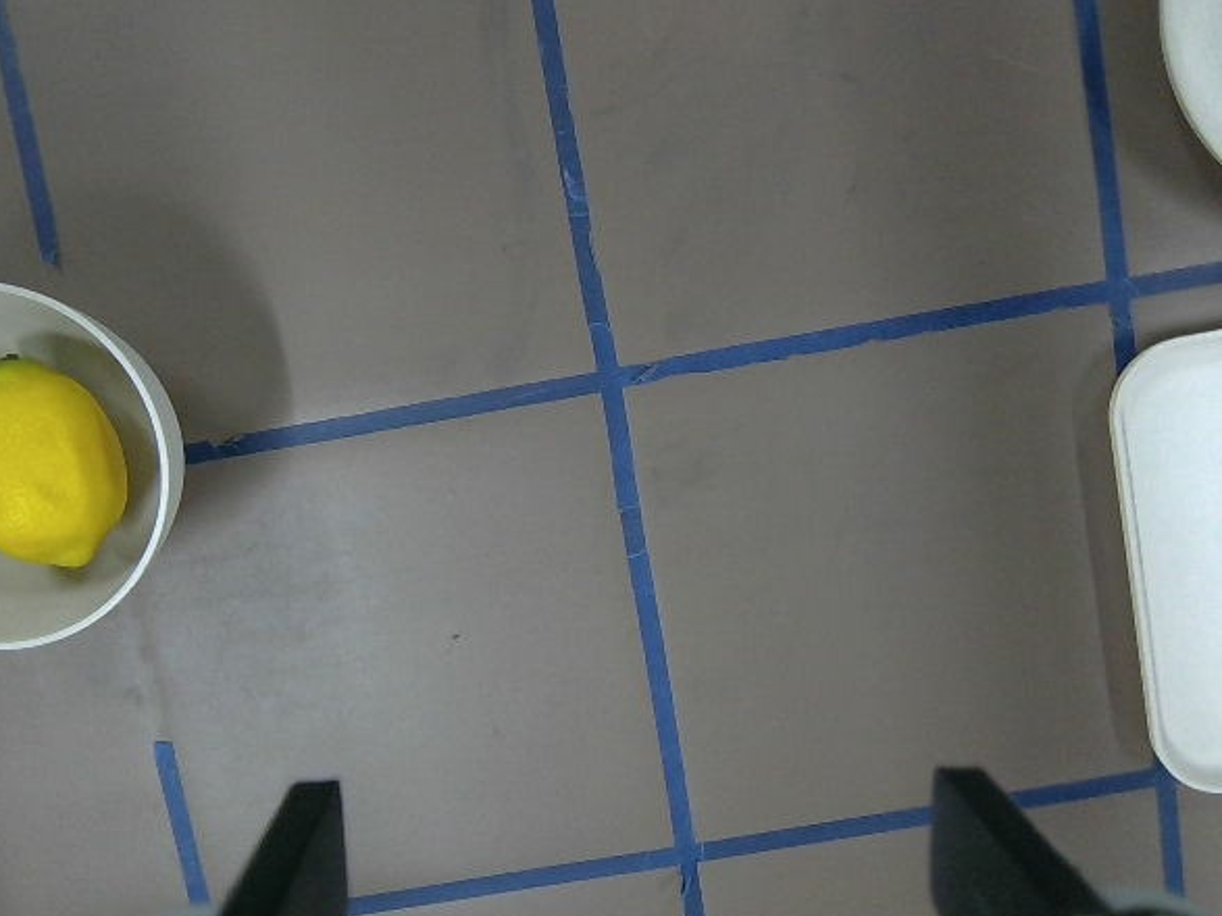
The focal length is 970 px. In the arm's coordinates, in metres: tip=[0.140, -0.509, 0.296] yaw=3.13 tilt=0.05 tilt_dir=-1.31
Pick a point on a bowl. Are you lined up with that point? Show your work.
Bowl: at (167, 479)
Where the gripper would land: (597, 531)
Error right in the picture ≈ -0.174 m
Error up in the picture ≈ 0.035 m
Picture right, in the arm's axes = (cos(yaw), sin(yaw)) = (cos(3.13), sin(3.13)) = (-1.000, 0.012)
Picture up, in the arm's axes = (-sin(yaw), cos(yaw)) = (-0.012, -1.000)
Move = error right × picture right + error up × picture up = -0.174 × (-1.000, 0.012) + 0.035 × (-0.012, -1.000) = (0.174, -0.037) m
New position = tip + move = (0.140, -0.509) + (0.174, -0.037) = (0.314, -0.546) m
Length of the move = √(0.174² + (-0.037)²) = 0.178 m
Lined up (within 0.02 m)? 0.178 ≥ 0.02, so no
